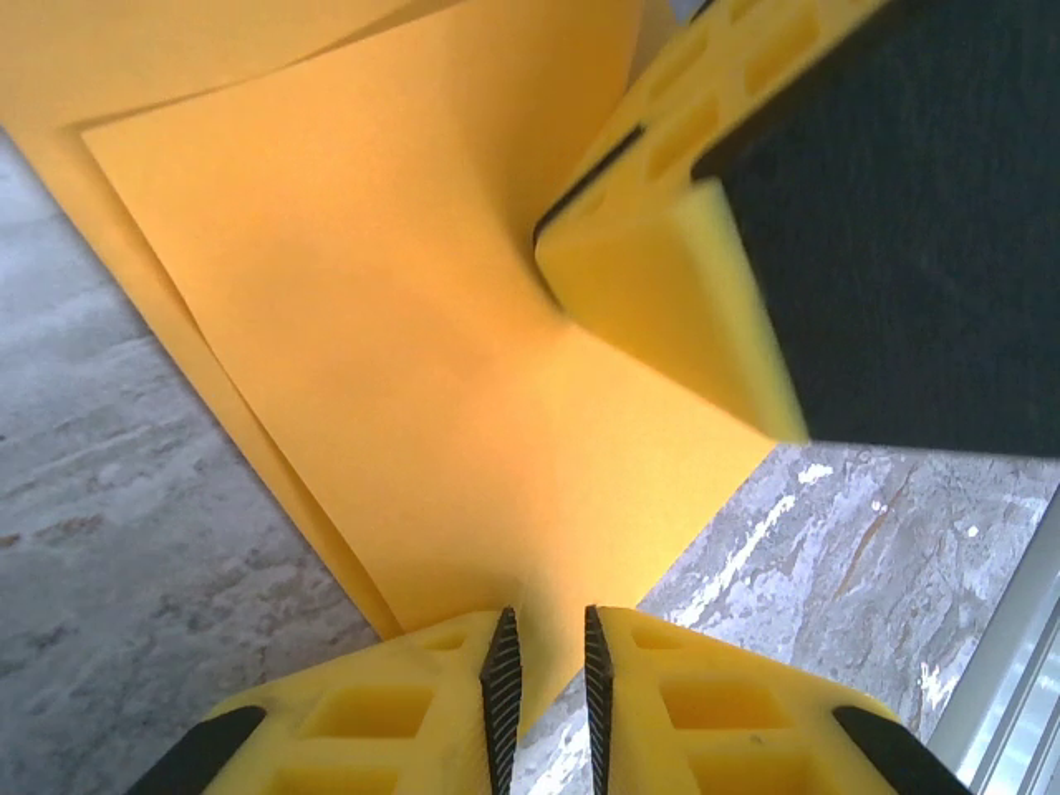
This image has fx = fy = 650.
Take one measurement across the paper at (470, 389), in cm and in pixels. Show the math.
Real size ≈ 9.4 cm
Endpoints: (352, 45), (569, 676)
Apparent size = √((569 − 352)² + (676 − 45)²) = 667 px
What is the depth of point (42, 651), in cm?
6.5
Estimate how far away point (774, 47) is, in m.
0.06
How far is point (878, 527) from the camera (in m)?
0.15
